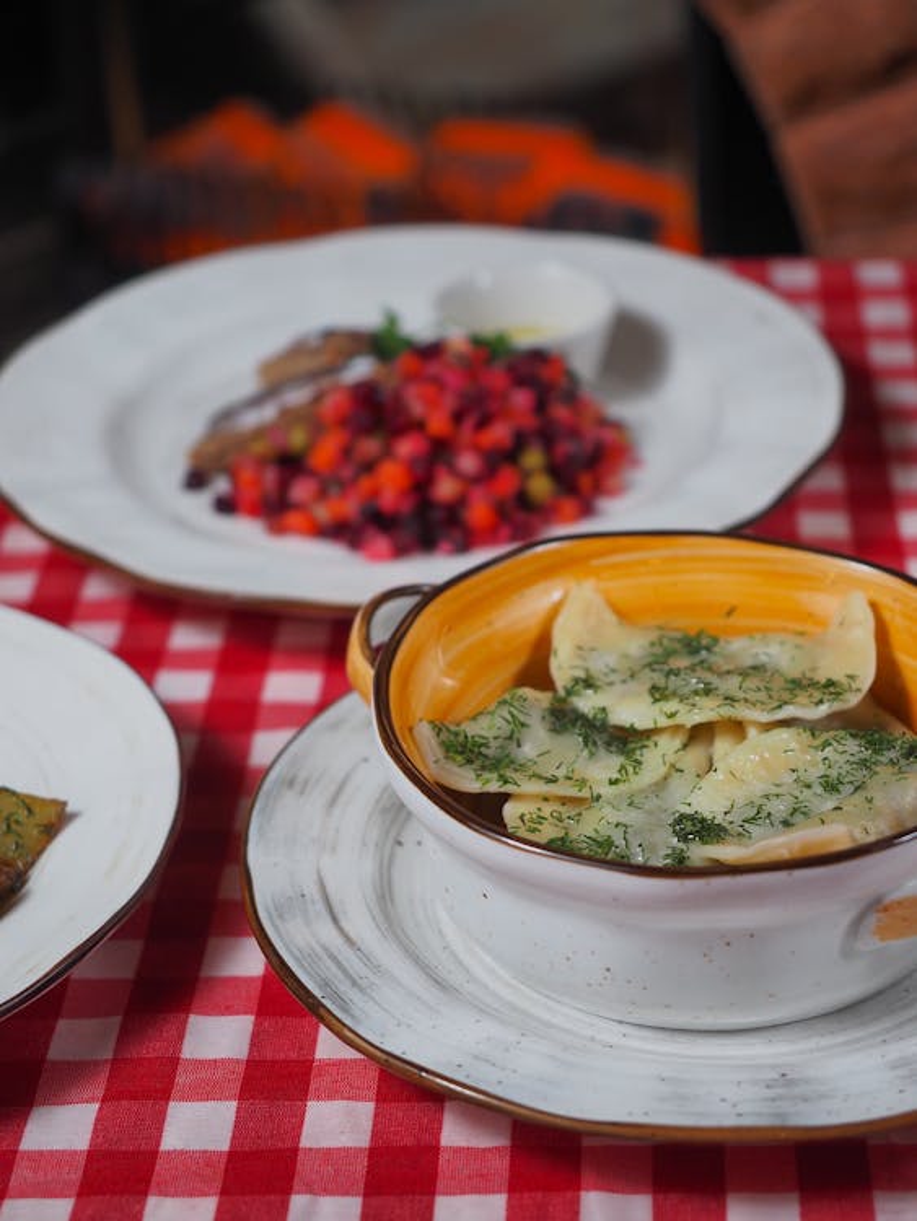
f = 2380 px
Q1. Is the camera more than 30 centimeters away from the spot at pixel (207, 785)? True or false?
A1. true

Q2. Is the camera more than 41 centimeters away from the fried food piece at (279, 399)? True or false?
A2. true

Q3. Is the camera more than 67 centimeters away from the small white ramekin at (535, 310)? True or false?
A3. true

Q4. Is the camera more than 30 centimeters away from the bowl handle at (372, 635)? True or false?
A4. true

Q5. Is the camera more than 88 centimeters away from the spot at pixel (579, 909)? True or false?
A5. false

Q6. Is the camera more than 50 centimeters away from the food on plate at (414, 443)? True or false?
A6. true

